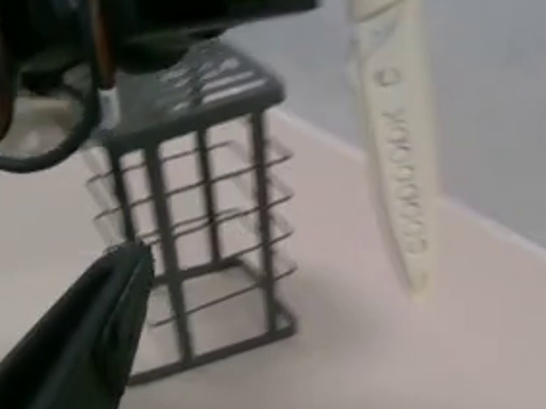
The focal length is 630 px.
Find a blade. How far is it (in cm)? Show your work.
Position in the image: (396, 143)
Opposite edges: (362, 115), (431, 109)
Apparent size = √((431 − 362)² + (115 − 109)²) = 69 px
True size ≈ 2.4 cm
Distance = focal length × true size / apparent size = 630 × 2.4 / 69 = 21.9 cm
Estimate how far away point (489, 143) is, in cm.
71.7
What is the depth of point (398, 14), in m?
0.203
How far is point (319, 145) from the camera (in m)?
0.866
